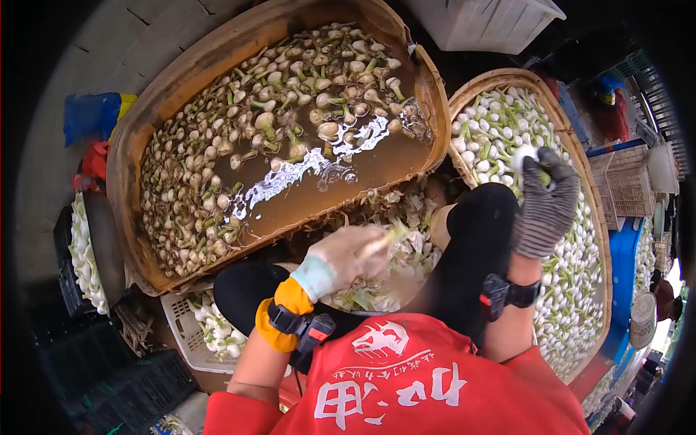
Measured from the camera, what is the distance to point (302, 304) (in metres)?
0.287

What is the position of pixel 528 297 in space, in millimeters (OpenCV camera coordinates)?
(222, 84, 211)

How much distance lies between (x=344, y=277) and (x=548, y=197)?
0.927 ft

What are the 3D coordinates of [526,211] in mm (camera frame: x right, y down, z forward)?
(189, -21, 191)

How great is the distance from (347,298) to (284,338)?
0.431 metres

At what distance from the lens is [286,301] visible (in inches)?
11.19

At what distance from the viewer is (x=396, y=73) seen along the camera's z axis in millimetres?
554

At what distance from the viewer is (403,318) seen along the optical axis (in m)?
0.389

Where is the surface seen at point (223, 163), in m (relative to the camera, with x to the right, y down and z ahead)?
(-0.411, -0.213, 0.597)

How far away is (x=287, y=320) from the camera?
0.281 meters

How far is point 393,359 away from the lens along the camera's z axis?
25.5 cm

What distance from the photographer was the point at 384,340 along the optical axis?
0.962 feet

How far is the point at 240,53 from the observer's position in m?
0.528

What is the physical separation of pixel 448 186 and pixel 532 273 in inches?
24.99

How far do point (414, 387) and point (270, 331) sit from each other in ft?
0.667

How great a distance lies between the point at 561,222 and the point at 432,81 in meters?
0.478

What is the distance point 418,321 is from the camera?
1.245 ft
